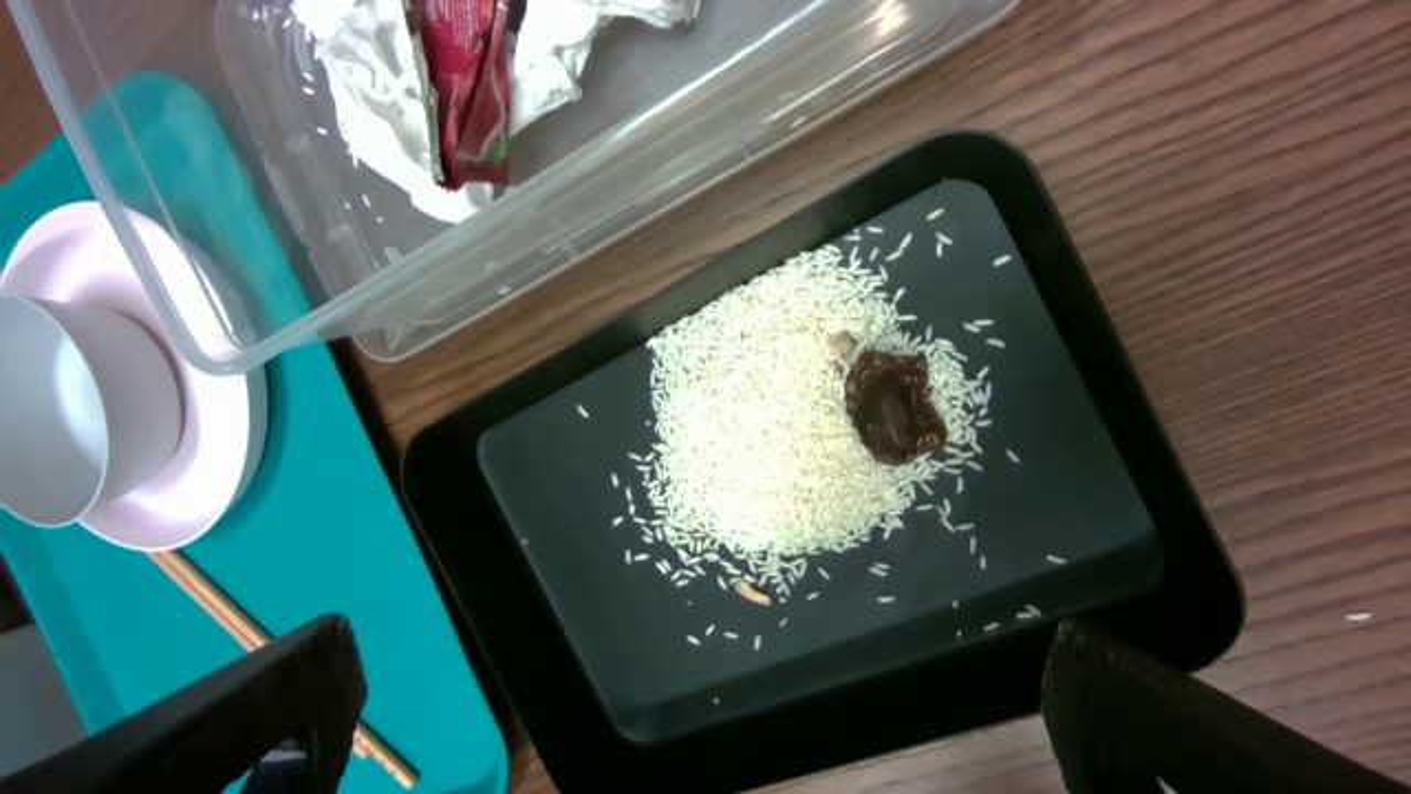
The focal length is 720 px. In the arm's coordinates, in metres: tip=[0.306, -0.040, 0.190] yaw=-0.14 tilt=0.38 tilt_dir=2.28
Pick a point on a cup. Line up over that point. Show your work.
Cup: pixel (124, 404)
Going straight down, the gripper lands at: (843, 404)
Offset right in the picture ≈ -0.348 m
Offset up in the picture ≈ -0.017 m
Picture right, in the arm's axes = (cos(yaw), sin(yaw)) = (cos(-0.14), sin(-0.14)) = (0.990, -0.140)
Picture up, in the arm's axes = (-sin(yaw), cos(yaw)) = (0.140, 0.990)
Move = offset right · picture right + offset up · picture up = -0.348 · (0.990, -0.140) + (-0.017) · (0.140, 0.990) = (-0.347, 0.032) m
New position = tip + move = (0.306, -0.040) + (-0.347, 0.032) = (-0.041, -0.008) m
Length of the move = √((-0.347)² + 0.032²) = 0.348 m
Lined up to begin with (within 0.02 m)? 0.348 ≥ 0.02, so no
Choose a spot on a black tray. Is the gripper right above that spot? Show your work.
Black tray: pixel (865, 682)
Going straight down, the gripper lands at: (843, 404)
Offset right in the picture ≈ 0.013 m
Offset up in the picture ≈ -0.119 m
Picture right, in the arm's axes = (cos(yaw), sin(yaw)) = (cos(-0.14), sin(-0.14)) = (0.990, -0.140)
Picture up, in the arm's axes = (-sin(yaw), cos(yaw)) = (0.140, 0.990)
Move = offset right · picture right + offset up · picture up = 0.013 · (0.990, -0.140) + (-0.119) · (0.140, 0.990) = (-0.004, -0.120) m
New position = tip + move = (0.306, -0.040) + (-0.004, -0.120) = (0.302, -0.160) m
Length of the move = √((-0.004)² + (-0.120)²) = 0.120 m
Lined up (within 0.02 m)? 0.120 ≥ 0.02, so no
